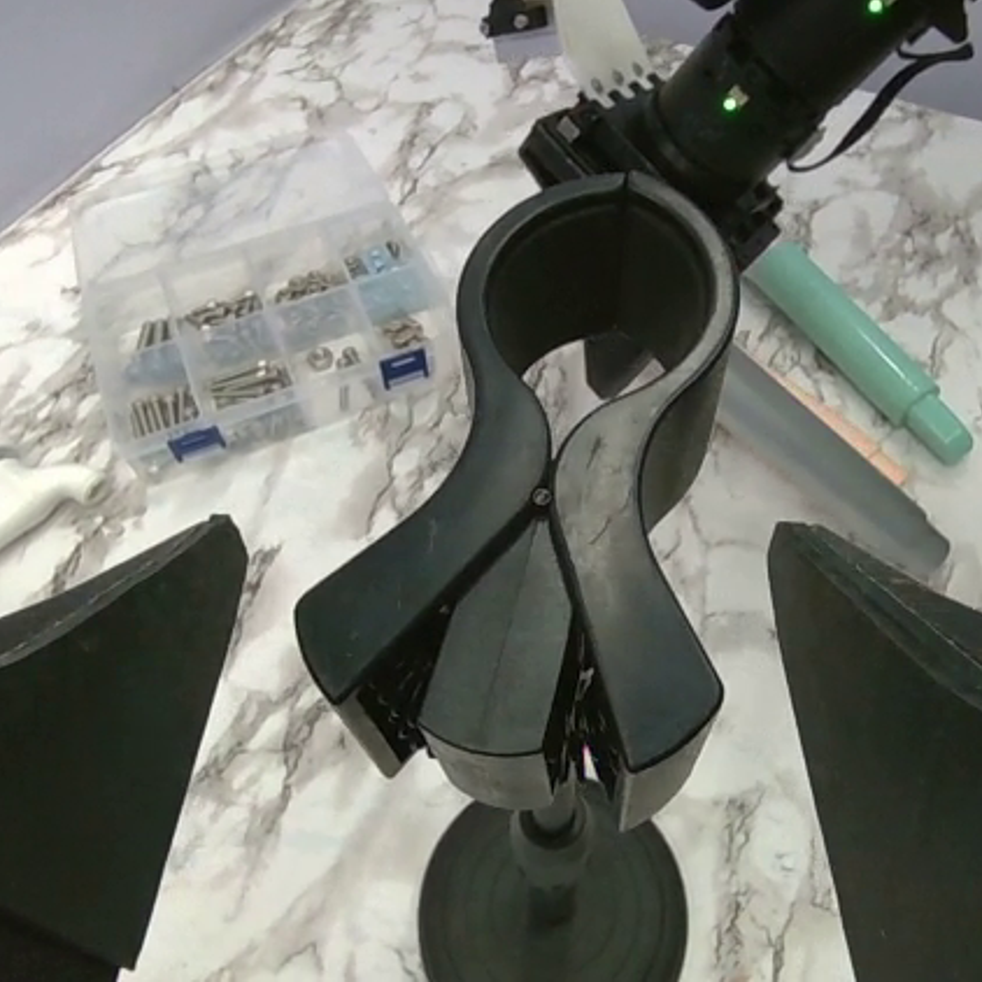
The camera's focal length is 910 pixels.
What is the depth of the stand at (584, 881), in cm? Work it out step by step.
True size ≈ 10.6 cm
Endpoints: (424, 881), (680, 881)
Size in the image = 680 - 424 = 256 px
Depth = focal length · true size / size in the image = 910 · 10.6 / 256 = 37.7 cm
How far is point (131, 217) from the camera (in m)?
0.642
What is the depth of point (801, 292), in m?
0.553
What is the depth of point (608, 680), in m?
0.105
